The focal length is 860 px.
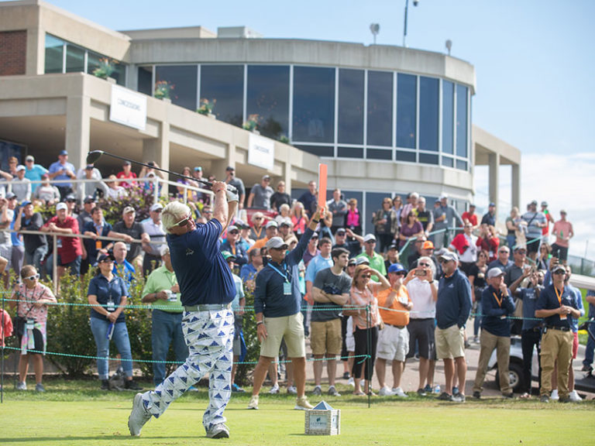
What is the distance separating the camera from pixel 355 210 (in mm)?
21500

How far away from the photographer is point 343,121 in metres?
33.1

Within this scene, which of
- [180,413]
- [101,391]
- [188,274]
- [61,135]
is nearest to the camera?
[188,274]

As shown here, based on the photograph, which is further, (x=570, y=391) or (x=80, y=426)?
(x=570, y=391)

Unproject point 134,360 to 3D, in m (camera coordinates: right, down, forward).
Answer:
(-2.39, 2.02, 12.55)

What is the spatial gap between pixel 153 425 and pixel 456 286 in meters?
6.44

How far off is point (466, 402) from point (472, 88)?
25.3m

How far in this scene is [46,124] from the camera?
24016 mm

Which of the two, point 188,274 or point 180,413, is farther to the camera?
point 180,413

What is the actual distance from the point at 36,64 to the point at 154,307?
17087 mm

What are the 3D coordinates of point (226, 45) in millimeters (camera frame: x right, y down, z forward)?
(-2685, -6733, 32438)

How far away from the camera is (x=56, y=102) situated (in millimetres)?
22719

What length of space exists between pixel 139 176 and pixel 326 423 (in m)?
19.3

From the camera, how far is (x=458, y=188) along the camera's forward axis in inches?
1403

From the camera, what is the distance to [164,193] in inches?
729

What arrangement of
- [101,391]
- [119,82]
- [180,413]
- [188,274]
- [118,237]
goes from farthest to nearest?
1. [119,82]
2. [118,237]
3. [101,391]
4. [180,413]
5. [188,274]

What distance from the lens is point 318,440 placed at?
7133 mm

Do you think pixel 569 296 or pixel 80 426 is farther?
pixel 569 296

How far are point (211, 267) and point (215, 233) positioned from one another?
0.30 metres

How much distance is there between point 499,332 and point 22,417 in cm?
802

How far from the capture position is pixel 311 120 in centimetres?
3306

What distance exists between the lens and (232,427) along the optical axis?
8.09m

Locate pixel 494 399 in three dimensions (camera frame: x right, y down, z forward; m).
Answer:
(3.09, 2.77, 13.41)
